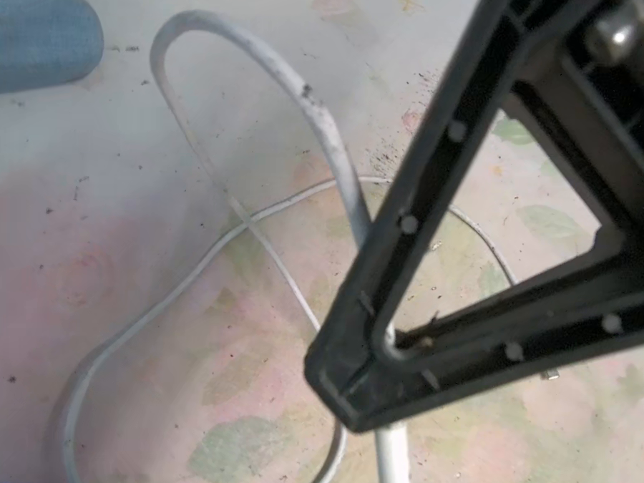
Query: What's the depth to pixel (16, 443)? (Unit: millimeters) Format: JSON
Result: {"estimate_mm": 257}
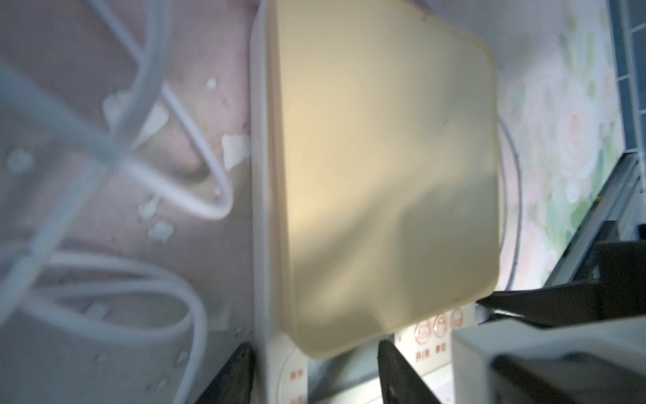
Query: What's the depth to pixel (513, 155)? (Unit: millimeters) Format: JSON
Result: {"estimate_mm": 201}
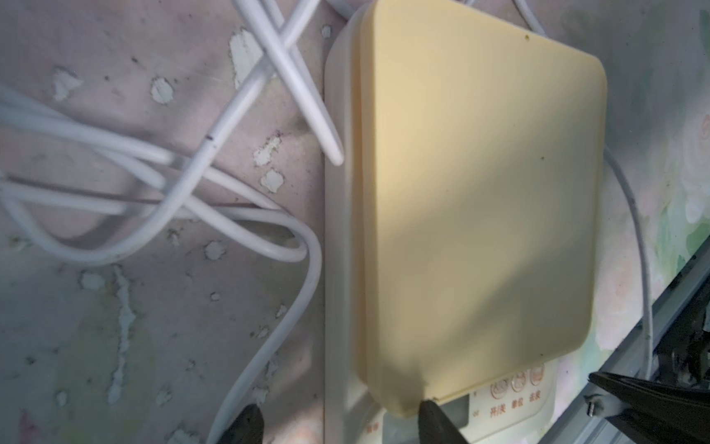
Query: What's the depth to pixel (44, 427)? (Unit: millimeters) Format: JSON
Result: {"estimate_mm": 68}
